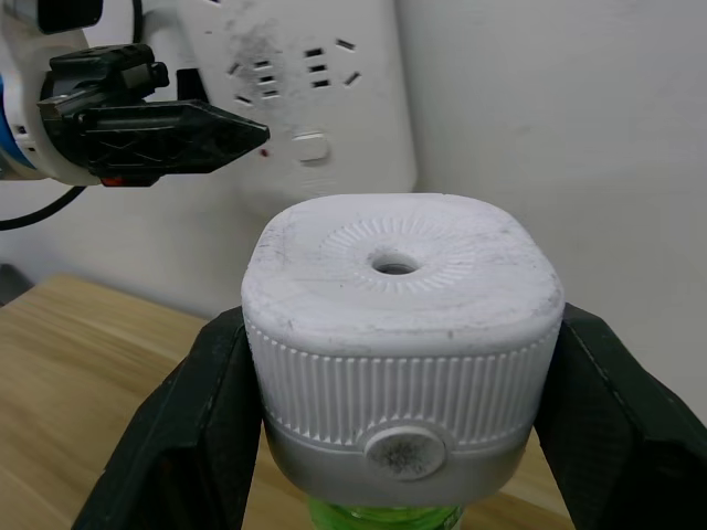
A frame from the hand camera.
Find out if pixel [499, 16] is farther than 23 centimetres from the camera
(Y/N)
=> N.
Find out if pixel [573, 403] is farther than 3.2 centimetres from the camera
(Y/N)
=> Y.
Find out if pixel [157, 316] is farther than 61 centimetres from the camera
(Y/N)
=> N.
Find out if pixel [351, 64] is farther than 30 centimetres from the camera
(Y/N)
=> N.
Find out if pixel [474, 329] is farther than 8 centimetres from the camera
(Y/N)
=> N.
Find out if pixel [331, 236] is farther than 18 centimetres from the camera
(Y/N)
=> N.
